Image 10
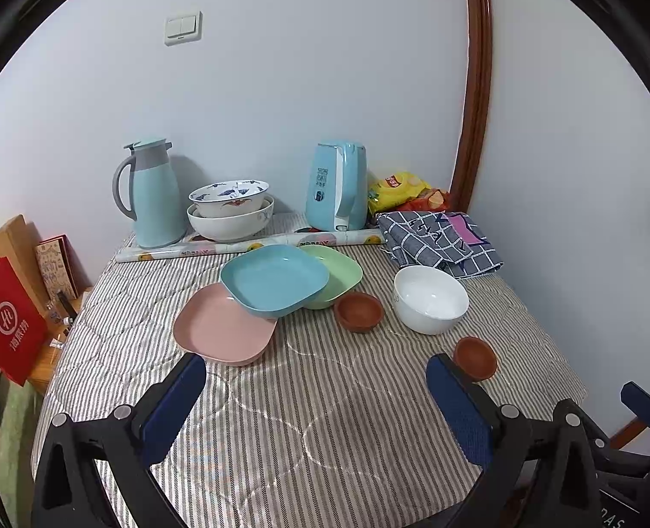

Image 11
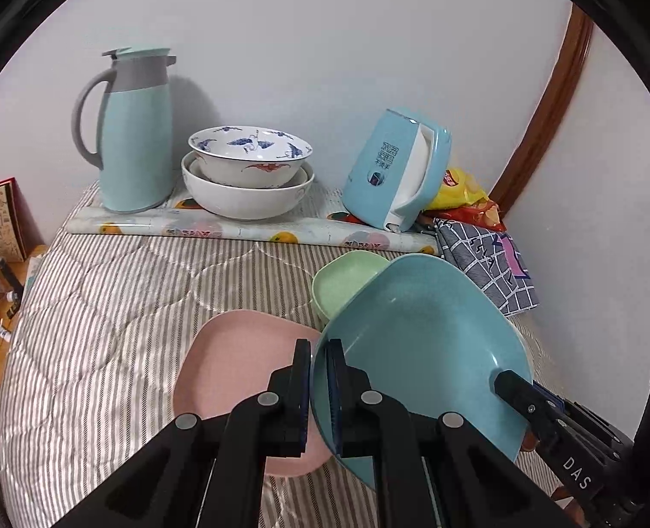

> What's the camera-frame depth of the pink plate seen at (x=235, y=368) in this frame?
21.8 centimeters, roughly.
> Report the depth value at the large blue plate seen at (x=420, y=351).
15.9 centimeters or so.
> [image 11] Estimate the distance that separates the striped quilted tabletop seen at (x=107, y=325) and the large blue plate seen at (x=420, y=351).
About 29.5 centimeters.
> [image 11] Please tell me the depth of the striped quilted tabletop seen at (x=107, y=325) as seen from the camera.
Maybe 20.1 centimeters.
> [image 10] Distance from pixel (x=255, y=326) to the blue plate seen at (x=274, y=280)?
8.1 centimeters
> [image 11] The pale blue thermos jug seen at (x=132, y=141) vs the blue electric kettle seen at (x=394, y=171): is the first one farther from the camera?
no
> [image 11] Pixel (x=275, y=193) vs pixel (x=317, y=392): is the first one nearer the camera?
no
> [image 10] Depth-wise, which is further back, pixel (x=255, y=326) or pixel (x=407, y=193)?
Pixel (x=407, y=193), I'd say.
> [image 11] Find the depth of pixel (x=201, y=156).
Approximately 28.4 centimeters.
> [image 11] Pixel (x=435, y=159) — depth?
It's about 31.9 centimeters away.
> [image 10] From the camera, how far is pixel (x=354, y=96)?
Close to 57.7 centimeters.
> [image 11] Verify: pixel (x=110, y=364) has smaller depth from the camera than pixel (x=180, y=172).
yes
